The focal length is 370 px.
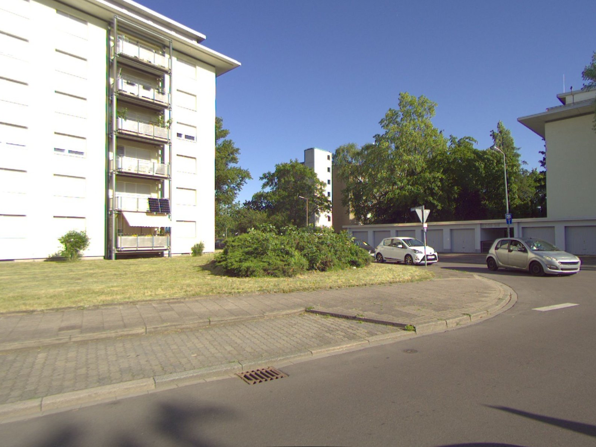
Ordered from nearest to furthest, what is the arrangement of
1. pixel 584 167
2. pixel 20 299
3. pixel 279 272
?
pixel 20 299 < pixel 279 272 < pixel 584 167

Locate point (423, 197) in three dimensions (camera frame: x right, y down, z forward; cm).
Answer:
(1345, -267, 3888)

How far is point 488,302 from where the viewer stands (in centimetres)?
789

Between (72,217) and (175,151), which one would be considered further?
(175,151)

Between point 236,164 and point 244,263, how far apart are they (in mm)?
65121

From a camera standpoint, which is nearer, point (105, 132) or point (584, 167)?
point (105, 132)

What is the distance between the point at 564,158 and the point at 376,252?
922 inches

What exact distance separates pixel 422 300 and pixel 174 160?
94.3ft

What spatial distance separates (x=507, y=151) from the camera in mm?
72202

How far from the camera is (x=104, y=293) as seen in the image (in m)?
7.97

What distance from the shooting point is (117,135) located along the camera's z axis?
2837 cm

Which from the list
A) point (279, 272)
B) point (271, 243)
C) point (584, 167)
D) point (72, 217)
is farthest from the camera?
point (584, 167)

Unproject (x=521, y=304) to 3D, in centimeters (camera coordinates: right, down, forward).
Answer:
(490, 172, 786)

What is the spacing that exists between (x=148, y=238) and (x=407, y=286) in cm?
2368

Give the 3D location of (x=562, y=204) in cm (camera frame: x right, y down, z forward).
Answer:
(2411, -168, 3263)

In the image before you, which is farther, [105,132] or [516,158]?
[516,158]

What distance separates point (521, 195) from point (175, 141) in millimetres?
72824

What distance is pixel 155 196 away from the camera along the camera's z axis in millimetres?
28649

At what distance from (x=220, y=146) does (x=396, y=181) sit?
132 ft

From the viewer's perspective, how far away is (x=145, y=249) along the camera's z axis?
30.4 m

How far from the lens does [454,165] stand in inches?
1570

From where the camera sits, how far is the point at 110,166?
2686 cm

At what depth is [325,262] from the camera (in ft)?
43.5
